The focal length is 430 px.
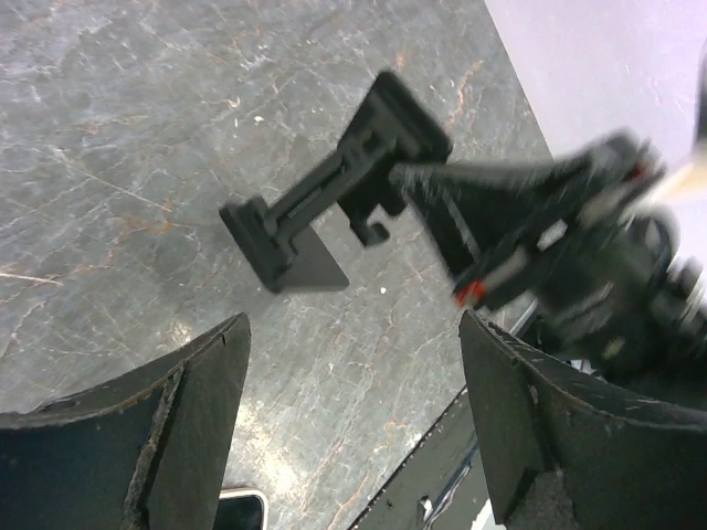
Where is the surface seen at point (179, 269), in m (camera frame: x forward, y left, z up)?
(0.326, 0.136, -0.002)

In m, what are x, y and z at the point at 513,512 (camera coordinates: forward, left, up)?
(0.098, -0.035, -0.056)

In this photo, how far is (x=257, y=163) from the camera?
0.383 m

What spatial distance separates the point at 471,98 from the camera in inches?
23.97

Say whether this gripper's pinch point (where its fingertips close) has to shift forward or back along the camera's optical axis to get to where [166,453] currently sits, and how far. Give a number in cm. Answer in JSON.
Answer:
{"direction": "back", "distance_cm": 6.5}

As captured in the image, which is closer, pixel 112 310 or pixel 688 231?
pixel 112 310

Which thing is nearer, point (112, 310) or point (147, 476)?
point (147, 476)

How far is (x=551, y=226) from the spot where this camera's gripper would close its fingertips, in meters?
0.107

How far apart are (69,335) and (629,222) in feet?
1.064

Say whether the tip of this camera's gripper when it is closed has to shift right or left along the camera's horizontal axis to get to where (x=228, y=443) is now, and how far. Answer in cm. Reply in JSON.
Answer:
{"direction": "left", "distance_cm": 3.6}

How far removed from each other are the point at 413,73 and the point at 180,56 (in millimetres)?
291

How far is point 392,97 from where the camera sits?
0.812 ft

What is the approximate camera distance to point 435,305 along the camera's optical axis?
19.27 inches

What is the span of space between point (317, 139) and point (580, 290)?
1.002ft

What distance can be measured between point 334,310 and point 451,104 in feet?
1.124

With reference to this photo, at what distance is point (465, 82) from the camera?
0.607 m

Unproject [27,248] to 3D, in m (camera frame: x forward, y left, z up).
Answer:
(0.271, 0.211, 0.011)

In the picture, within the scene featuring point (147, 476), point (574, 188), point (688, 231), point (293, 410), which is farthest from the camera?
point (688, 231)

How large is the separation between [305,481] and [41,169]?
0.303m

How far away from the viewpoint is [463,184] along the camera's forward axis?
0.752 ft

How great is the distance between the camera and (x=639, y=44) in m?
0.618

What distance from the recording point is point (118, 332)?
294 millimetres

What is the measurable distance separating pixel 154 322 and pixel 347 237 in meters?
0.194

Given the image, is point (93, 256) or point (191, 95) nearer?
point (93, 256)

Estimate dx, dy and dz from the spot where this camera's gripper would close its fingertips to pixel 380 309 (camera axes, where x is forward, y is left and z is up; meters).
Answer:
(0.289, -0.023, -0.025)

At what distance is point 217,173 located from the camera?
35.8 cm

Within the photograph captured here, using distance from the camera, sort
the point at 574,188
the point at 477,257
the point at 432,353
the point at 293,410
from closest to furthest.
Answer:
the point at 574,188 < the point at 477,257 < the point at 293,410 < the point at 432,353
